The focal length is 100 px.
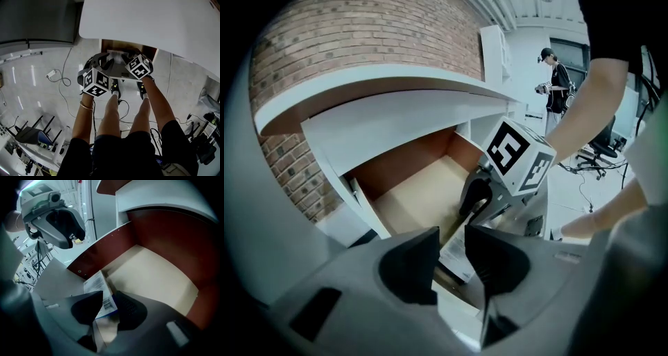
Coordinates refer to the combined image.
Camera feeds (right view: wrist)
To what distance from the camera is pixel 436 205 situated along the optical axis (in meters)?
0.266

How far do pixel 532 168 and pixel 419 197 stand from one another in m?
0.247

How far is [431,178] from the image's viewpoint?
30.9 centimetres

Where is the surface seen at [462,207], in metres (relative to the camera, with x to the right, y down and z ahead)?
(0.029, 0.069, 0.226)

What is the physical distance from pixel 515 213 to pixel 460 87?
0.303 meters

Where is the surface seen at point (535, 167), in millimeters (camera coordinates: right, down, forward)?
(94, -10, 95)

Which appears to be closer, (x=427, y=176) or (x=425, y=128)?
(x=425, y=128)

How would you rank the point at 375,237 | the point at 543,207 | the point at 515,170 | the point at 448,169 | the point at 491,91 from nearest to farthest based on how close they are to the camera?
the point at 515,170 → the point at 543,207 → the point at 491,91 → the point at 448,169 → the point at 375,237

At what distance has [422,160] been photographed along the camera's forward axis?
289 millimetres

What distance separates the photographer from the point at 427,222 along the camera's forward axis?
234mm

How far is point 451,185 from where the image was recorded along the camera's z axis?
31.2 cm

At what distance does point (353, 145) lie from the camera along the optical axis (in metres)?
0.103

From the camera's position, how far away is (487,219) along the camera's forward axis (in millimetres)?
170

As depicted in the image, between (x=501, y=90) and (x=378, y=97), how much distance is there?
331 millimetres

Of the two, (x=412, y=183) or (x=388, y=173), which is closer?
(x=388, y=173)

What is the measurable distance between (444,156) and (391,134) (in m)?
0.250

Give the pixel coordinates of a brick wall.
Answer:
(364, 36)

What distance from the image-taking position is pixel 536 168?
9.7 cm
